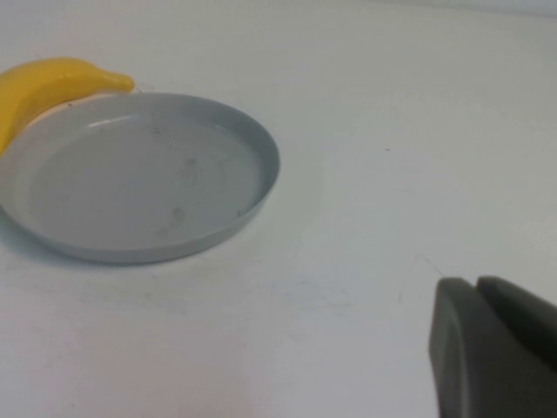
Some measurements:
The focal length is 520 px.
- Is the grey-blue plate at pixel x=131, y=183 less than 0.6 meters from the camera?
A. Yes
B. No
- A
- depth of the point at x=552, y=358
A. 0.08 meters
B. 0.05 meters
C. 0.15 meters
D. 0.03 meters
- A
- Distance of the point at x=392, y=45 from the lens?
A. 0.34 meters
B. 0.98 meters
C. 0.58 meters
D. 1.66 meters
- C
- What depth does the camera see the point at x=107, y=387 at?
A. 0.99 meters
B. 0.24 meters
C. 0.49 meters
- B
